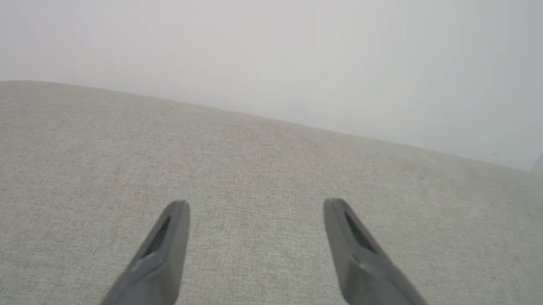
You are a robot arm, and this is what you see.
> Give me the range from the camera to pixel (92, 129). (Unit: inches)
Close to 13.8 inches.
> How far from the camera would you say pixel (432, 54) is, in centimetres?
The camera is 62.0 centimetres from pixel (432, 54).
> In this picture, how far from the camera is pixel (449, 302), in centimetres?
About 24.9 centimetres from the camera.
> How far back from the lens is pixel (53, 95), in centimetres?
It's roughly 41.7 centimetres from the lens.
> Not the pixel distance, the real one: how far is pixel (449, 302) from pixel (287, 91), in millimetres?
Best guess: 453 millimetres.
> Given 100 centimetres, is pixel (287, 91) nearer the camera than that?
yes
